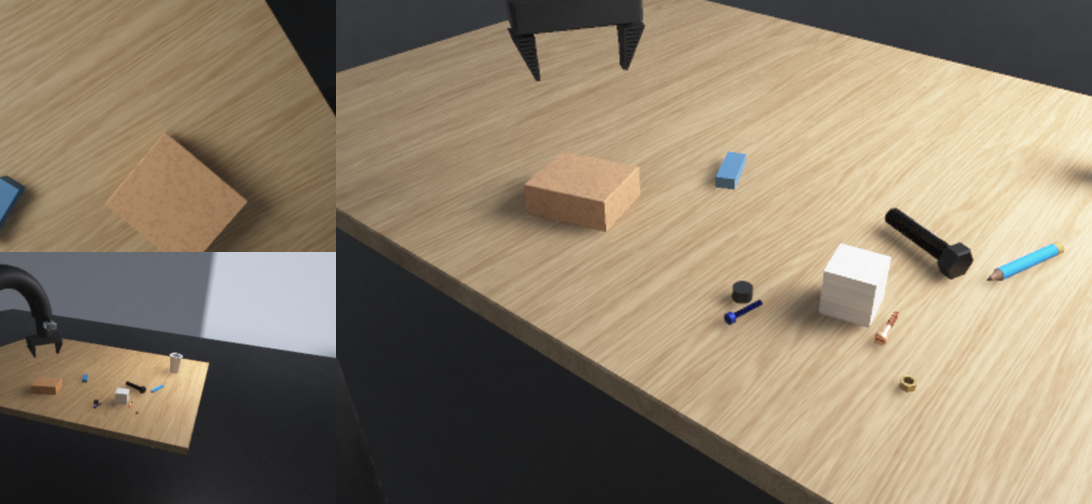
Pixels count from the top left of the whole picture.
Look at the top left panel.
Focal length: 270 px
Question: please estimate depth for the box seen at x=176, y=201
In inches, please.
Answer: ~9.3 inches.

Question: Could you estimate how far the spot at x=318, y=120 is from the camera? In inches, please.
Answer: ~10.8 inches.

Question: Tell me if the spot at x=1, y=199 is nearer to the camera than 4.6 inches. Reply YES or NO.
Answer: NO.

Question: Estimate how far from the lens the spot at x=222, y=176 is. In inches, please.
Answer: ~10.8 inches.

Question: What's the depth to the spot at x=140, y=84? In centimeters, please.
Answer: ~27.7 centimeters.

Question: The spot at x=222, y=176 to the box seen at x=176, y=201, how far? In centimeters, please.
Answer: ~6.3 centimeters.

